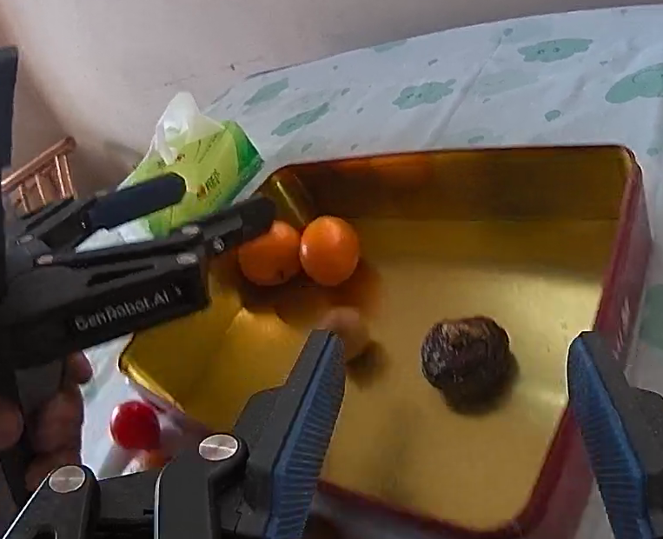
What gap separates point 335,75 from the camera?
1.987 ft

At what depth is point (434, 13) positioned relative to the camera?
68.9 centimetres

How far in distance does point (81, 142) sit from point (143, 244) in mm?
2590

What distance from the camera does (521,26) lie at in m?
0.47

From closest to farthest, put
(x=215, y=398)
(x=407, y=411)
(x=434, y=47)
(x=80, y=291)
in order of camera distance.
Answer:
(x=80, y=291), (x=407, y=411), (x=215, y=398), (x=434, y=47)

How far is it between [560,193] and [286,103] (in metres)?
0.44

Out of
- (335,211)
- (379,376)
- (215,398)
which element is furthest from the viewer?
(335,211)

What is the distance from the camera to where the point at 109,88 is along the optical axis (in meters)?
1.70

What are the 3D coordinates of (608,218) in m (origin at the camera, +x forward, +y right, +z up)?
(0.236, 0.135, 0.023)

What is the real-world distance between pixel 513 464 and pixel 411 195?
0.17 m

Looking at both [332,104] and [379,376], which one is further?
[332,104]

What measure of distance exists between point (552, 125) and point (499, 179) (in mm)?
103

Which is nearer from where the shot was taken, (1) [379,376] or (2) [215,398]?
(1) [379,376]

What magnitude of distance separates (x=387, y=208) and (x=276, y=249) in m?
0.07

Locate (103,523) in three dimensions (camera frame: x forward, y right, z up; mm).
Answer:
(76, -40, -42)

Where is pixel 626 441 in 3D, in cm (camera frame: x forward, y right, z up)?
(7.5, 4.6, -3.0)

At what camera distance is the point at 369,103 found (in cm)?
49.8

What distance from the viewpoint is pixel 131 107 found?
1662 mm

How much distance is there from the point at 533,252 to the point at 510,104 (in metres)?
0.17

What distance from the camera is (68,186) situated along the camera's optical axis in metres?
1.22

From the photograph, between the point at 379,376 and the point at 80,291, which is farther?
the point at 379,376

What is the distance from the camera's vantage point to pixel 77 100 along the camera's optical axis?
6.653ft

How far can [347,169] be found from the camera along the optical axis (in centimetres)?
32.5
